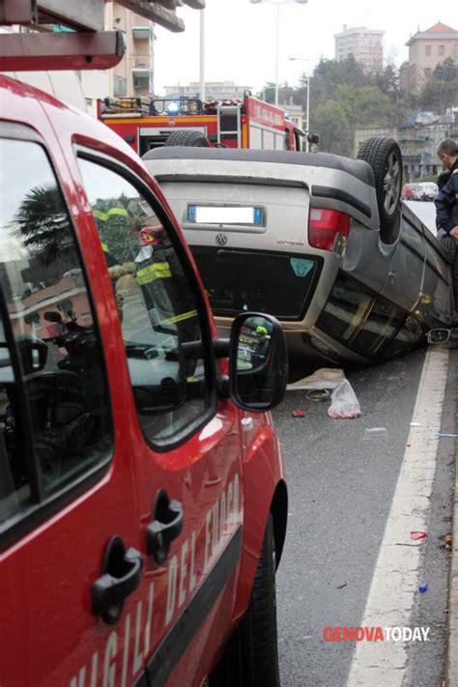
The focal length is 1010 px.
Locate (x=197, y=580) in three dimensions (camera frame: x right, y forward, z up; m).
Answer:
(-0.08, 2.46, -0.58)

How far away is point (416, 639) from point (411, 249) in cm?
533

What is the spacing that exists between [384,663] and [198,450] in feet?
5.64

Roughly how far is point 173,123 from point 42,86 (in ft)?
60.0

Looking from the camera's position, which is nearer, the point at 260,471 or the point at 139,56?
the point at 260,471

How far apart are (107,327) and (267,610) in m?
1.58

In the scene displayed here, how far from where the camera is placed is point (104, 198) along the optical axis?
2.22m

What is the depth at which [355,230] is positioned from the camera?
7.67 metres

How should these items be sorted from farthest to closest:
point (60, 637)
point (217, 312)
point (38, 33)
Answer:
point (217, 312)
point (38, 33)
point (60, 637)

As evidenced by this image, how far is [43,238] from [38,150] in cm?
16

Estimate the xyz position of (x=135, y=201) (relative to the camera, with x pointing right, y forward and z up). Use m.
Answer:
(-0.23, 2.45, 0.34)

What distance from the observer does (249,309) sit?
25.8 ft

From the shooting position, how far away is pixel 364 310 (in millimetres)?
8367

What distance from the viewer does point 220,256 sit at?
7.68 m

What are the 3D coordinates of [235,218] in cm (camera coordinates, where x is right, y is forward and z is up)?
(5, 757, 93)

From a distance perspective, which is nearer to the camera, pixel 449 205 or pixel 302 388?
pixel 302 388

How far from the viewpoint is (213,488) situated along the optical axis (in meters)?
2.60

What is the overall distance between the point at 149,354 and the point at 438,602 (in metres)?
2.41

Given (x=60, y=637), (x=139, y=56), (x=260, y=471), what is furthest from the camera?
(x=139, y=56)

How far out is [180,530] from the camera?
2.23 meters

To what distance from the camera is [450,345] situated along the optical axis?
33.0 feet

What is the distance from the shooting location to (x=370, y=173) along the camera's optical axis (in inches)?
310

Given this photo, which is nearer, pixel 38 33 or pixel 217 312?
pixel 38 33
